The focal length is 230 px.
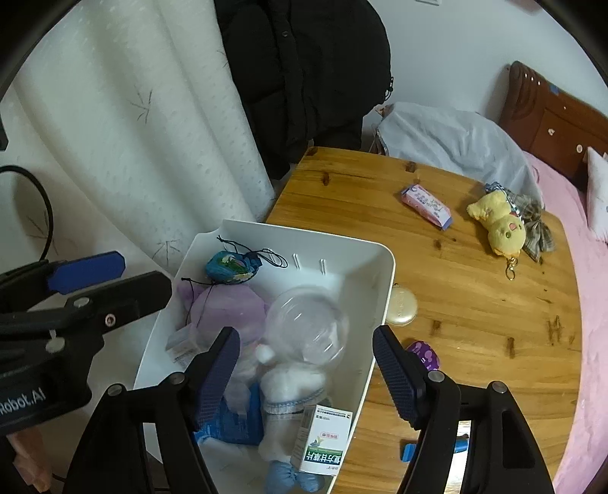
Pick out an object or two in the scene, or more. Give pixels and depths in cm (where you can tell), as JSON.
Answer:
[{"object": "white bin", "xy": [304, 230]}, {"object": "white plush", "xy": [292, 384], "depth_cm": 19.7}, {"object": "yellow plush toy", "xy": [498, 224], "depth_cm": 27.4}, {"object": "medicine box", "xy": [323, 440], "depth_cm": 15.1}, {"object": "cream compact", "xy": [400, 310], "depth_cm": 27.3}, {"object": "blue pouch", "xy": [227, 268], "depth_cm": 27.7}]

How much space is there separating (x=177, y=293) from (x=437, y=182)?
46.9 centimetres

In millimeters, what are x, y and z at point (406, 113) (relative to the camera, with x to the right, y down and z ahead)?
(300, -464, 552)

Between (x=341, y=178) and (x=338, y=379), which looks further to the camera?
(x=341, y=178)

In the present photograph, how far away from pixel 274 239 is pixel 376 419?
9.83 inches

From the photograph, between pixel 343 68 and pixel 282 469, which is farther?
pixel 343 68

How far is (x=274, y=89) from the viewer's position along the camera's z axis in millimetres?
307

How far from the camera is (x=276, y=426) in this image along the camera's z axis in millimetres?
183

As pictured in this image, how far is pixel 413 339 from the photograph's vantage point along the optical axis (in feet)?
0.866

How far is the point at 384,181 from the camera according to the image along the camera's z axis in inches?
15.53

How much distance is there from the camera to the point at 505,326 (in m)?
0.241

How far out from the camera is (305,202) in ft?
1.293

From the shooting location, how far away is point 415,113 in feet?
1.789

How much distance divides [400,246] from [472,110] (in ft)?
2.779

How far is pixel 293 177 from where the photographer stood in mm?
431

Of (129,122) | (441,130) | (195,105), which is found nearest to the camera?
(129,122)

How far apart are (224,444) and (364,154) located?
55.2cm

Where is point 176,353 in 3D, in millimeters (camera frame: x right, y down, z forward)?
(-150, 98, 232)
